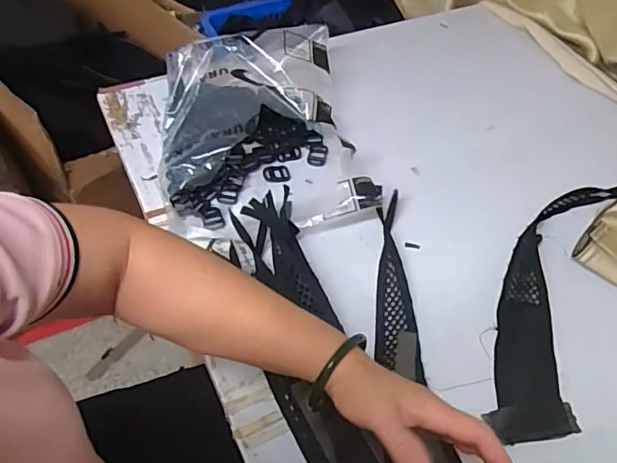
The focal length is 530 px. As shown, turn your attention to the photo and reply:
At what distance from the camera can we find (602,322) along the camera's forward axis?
1.999 feet

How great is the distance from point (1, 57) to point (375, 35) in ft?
3.00

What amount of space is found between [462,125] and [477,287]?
0.30 m

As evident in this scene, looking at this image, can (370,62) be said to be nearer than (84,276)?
No

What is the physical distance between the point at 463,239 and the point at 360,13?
80.3 centimetres

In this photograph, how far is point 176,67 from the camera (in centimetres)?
75.2

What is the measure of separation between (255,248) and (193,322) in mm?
217

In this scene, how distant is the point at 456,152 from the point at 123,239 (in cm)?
54.1

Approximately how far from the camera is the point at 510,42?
37.18 inches

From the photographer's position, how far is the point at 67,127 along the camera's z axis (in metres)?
1.32

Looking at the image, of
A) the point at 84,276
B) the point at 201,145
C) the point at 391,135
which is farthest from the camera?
the point at 391,135

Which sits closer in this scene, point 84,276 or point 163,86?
point 84,276

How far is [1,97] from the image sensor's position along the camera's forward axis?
1.05 m

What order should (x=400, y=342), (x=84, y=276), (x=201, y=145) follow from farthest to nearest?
1. (x=201, y=145)
2. (x=400, y=342)
3. (x=84, y=276)

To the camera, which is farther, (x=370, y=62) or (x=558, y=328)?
(x=370, y=62)

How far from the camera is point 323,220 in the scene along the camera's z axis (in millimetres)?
659

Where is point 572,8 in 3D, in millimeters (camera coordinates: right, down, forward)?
(509, -429, 1001)

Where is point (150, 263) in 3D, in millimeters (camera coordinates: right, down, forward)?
(-120, 25, 403)

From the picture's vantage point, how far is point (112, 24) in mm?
1312

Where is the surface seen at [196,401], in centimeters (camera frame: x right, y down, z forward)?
(-14.1, 21.4, 66.3)

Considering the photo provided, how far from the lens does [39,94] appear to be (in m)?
1.30

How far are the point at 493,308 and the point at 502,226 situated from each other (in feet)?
0.41

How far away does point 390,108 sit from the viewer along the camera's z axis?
816 mm
